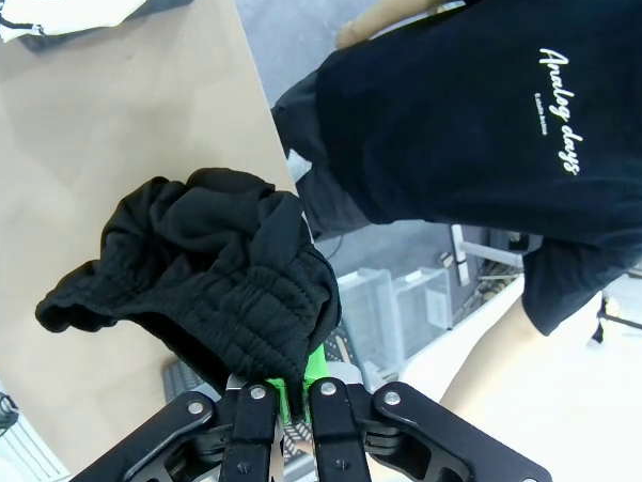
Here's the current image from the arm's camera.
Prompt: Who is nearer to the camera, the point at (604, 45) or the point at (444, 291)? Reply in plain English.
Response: The point at (604, 45) is nearer.

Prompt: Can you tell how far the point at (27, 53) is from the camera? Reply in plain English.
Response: About 40.8cm.

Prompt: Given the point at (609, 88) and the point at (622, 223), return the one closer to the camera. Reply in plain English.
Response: The point at (609, 88), I think.

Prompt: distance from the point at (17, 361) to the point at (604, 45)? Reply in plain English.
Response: 87.9cm or so.

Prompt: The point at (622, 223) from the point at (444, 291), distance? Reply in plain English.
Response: About 161.4cm, straight-line.

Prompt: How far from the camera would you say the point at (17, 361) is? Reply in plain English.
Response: It's 45.6cm away.

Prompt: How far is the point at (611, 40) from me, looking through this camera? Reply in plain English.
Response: 28.3cm or so.

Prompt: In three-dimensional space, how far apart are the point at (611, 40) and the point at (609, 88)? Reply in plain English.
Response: Somewhere around 5.4cm.

